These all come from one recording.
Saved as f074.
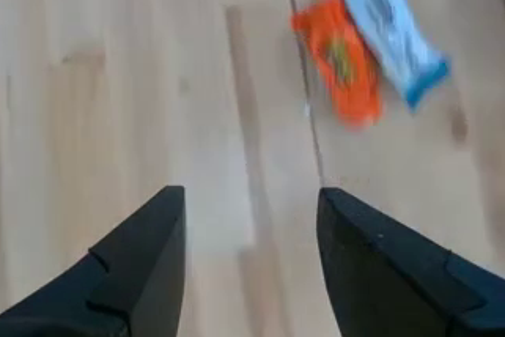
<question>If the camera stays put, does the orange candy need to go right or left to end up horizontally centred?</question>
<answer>left</answer>
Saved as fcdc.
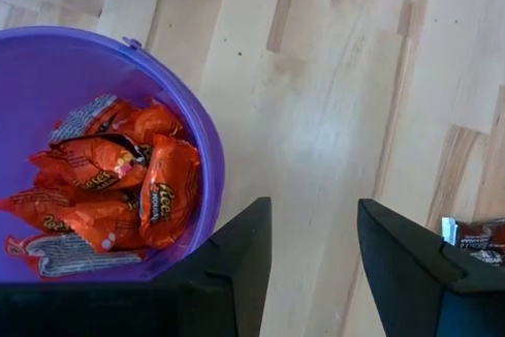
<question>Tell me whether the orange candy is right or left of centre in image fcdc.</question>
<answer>left</answer>
